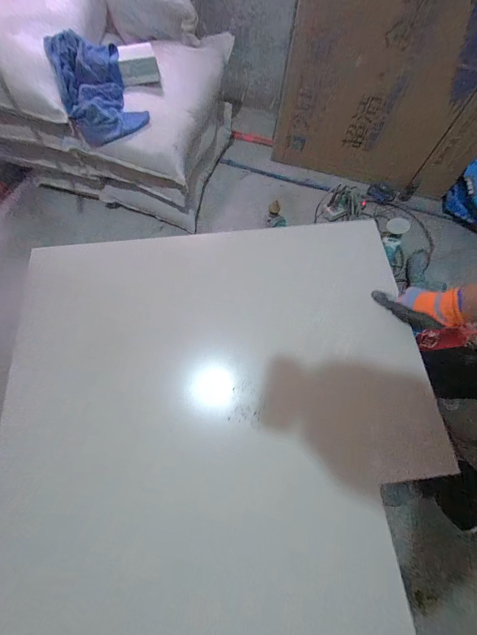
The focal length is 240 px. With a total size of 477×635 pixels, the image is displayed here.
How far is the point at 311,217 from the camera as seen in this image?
3.405 feet

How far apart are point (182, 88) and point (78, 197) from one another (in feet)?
1.88

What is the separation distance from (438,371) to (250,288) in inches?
20.02

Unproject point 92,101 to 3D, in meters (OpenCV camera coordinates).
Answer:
(-0.409, -0.606, 0.680)

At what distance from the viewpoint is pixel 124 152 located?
0.74m

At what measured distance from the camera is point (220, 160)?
1.08 meters

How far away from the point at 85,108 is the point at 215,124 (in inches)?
21.06

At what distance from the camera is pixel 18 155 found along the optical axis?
828 millimetres

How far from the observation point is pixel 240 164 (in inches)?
44.15

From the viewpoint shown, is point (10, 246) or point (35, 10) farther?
point (10, 246)

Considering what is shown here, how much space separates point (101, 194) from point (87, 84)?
0.34 meters

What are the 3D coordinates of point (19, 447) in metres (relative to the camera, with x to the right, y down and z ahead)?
(-0.387, 0.230, 0.427)

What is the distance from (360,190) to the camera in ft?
3.39

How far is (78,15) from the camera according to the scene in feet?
2.33

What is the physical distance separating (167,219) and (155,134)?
0.967 feet

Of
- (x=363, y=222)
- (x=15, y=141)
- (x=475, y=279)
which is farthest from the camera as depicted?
(x=475, y=279)

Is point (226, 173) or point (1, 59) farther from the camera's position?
point (226, 173)

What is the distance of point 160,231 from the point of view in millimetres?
1019

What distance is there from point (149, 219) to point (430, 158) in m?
1.20

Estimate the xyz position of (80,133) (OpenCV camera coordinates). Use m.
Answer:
(-0.464, -0.541, 0.711)

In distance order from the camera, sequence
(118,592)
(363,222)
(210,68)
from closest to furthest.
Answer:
(118,592)
(363,222)
(210,68)

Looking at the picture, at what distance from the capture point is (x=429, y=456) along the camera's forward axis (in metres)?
0.40
